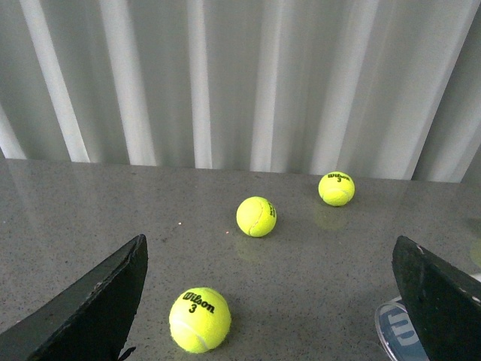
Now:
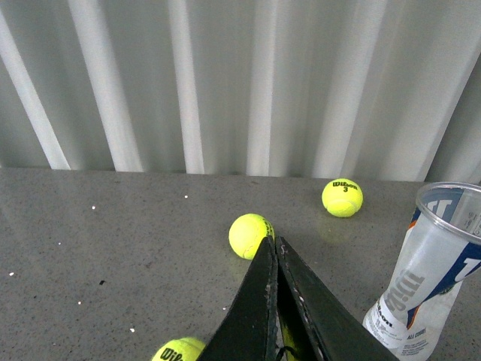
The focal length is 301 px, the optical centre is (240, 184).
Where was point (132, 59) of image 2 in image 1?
[153, 63]
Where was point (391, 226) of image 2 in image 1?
[380, 215]
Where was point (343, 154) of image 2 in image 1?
[338, 152]
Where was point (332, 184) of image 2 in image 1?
[327, 176]
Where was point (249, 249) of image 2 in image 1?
[254, 225]
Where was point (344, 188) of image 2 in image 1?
[338, 179]
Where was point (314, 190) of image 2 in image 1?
[311, 184]
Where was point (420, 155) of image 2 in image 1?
[406, 154]
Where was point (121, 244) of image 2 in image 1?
[139, 223]
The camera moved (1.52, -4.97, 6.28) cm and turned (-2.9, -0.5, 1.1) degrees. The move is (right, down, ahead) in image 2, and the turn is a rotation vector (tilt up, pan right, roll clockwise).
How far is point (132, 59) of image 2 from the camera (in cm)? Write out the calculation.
In image 1: (153, 63)
Lens distortion: small
Corrected for the turn = (153, 63) rotated by (2.9, 0.5, -1.1) degrees = (151, 47)
Parallax in x = 151 − 132 = 19 px
Pixels from centre = 151 − 240 = -89 px
Depth = (focal length × move right − pixels from centre × move ahead) ÷ parallax = (301 × 1.52 − (-89) × 6.28) ÷ 19 = (457.52 − (-558.92)) ÷ 19 = 1016.44 ÷ 19 = 53.5 cm
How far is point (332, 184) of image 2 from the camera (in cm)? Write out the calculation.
In image 1: (327, 176)
Lens distortion: small
Corrected for the turn = (327, 176) rotated by (2.9, 0.5, -1.1) degrees = (330, 159)
Parallax in y = 159 − 184 = -25 px
Pixels from centre = 159 − 184 = -25 px
Depth = (focal length × move down − pixels from centre × move ahead) ÷ parallax = (301 × (-4.97) − (-25) × 6.28) ÷ (-25) = (-1495.97 − (-157)) ÷ (-25) = -1338.97 ÷ (-25) = 53.6 cm
